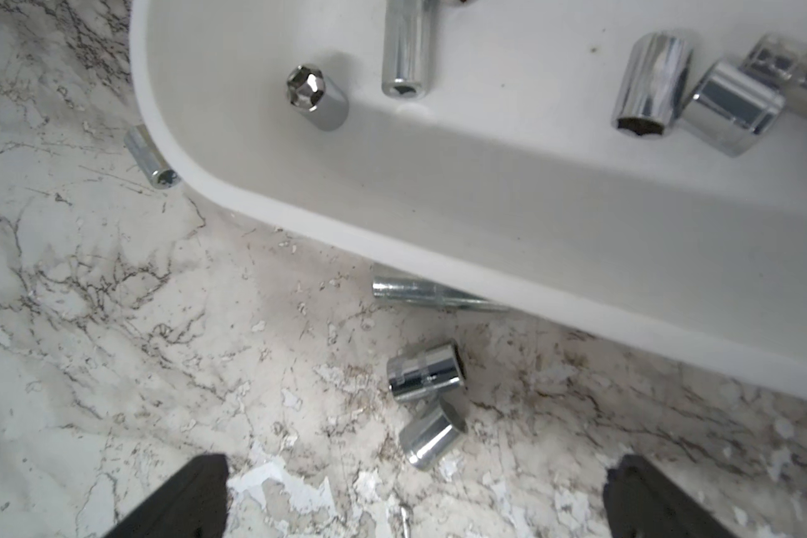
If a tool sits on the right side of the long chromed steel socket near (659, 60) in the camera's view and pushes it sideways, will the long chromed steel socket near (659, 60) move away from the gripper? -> no
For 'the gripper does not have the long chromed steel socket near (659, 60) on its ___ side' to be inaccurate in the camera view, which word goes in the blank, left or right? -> right
